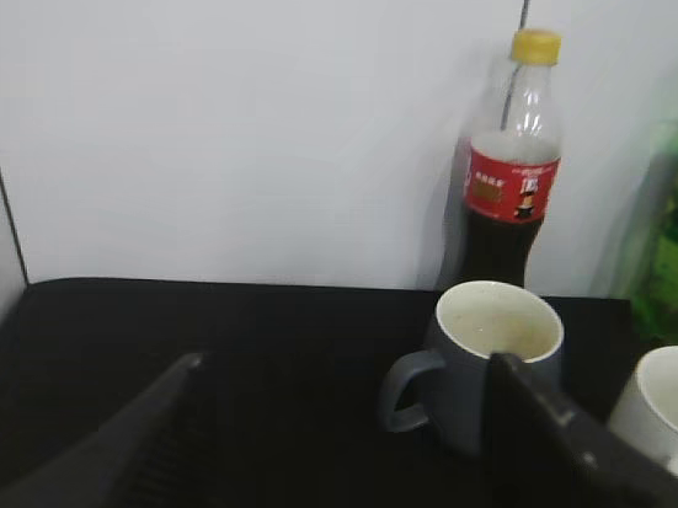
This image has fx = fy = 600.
Estimate how far from the lens point [244, 186] is. Give it in centimeters. Reply in plain English. -> The depth is 48.8 centimetres.
What's the distance from my viewpoint to point [437, 86], in centimeters? Reply in plain English. -> Estimated at 44.5 centimetres.
what is distance of point [626, 87] to the camera
Give it in centimeters. Reply in plain English. -> It's about 44.5 centimetres away.
